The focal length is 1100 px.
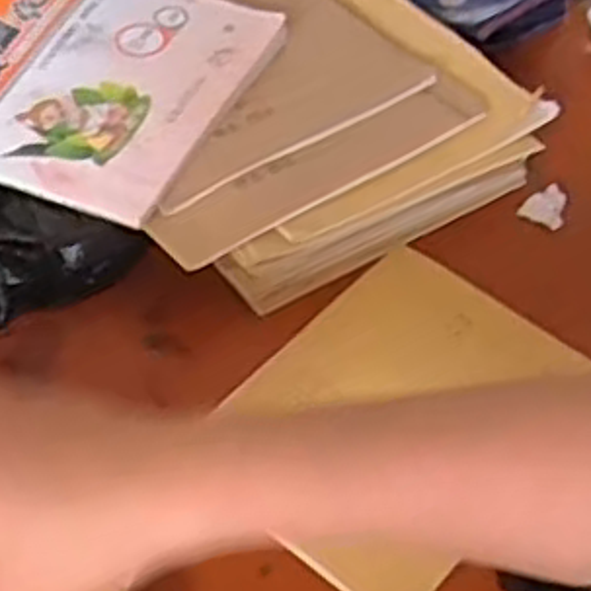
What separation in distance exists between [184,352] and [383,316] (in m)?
0.100

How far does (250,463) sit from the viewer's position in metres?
0.366

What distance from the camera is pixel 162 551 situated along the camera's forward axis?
35.3cm

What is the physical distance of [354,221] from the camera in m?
0.569

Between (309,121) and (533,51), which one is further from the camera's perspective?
(533,51)

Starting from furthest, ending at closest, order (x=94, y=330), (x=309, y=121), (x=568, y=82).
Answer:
(x=568, y=82) → (x=309, y=121) → (x=94, y=330)

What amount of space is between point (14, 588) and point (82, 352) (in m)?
0.178

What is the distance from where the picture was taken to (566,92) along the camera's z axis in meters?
0.650

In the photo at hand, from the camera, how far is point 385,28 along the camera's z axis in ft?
2.107

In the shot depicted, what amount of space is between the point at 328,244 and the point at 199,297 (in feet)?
0.233

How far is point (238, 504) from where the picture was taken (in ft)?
1.180

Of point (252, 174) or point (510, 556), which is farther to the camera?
point (252, 174)

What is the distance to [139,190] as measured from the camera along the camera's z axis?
528 millimetres

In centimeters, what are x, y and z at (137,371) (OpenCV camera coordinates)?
(-7.3, 3.5, 50.7)

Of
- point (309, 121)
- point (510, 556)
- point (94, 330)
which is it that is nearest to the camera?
point (510, 556)

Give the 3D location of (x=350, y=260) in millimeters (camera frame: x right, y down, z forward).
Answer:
(27, -18, 563)

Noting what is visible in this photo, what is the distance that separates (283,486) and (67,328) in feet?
0.654

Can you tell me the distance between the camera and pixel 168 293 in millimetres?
545

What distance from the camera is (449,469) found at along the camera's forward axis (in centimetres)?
36.2

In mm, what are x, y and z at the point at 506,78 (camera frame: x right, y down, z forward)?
(114, -118, 620)

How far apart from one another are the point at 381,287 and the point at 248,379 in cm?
8.9

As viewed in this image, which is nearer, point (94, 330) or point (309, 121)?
point (94, 330)
